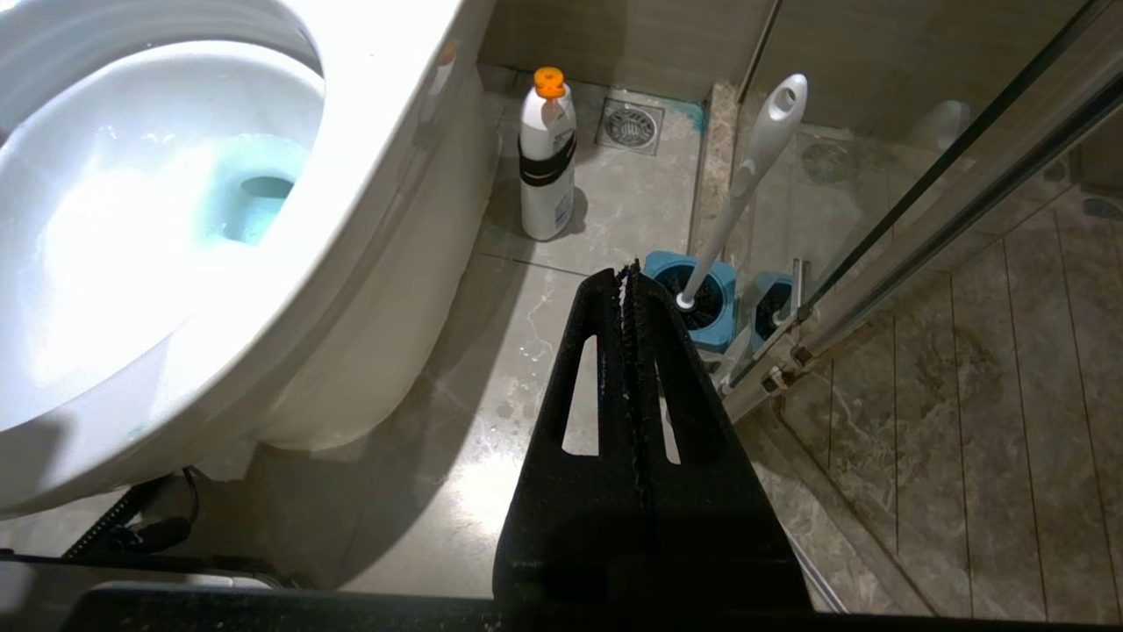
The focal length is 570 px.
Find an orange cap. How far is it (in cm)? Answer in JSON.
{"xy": [547, 75], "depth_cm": 57.9}
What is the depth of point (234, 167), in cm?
56.4
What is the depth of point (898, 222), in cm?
29.2
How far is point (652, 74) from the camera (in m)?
0.902
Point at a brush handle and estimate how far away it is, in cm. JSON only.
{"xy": [782, 112], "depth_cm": 36.5}
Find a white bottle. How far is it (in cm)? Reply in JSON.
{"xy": [547, 134], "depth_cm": 62.6}
